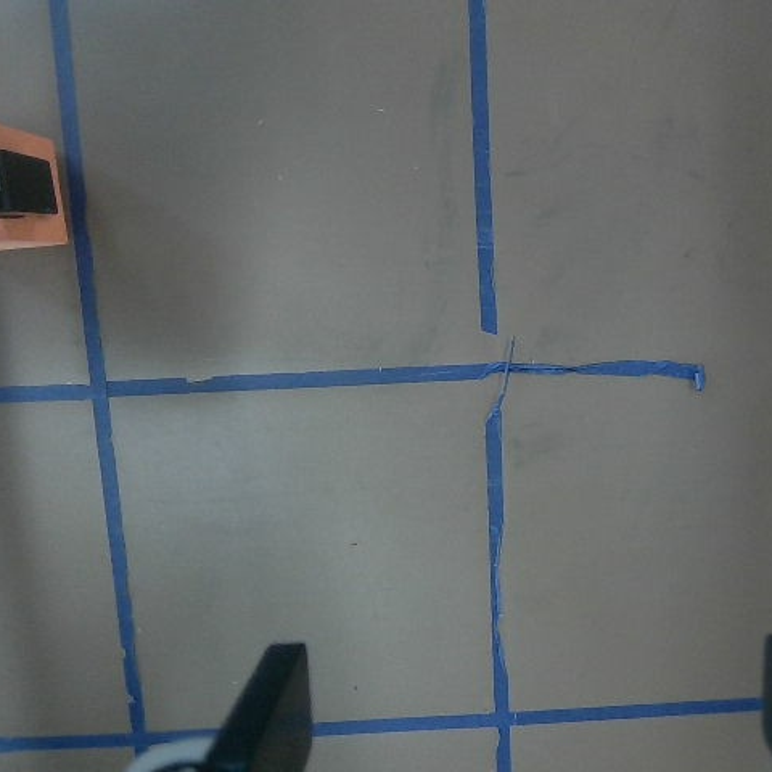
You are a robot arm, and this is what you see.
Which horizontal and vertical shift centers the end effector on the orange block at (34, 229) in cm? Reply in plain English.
Go 25.1 centimetres left and 11.8 centimetres up.
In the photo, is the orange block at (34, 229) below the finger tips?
No.
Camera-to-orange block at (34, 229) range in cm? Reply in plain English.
Roughly 39.9 centimetres from the viewpoint.
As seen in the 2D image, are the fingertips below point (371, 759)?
No.
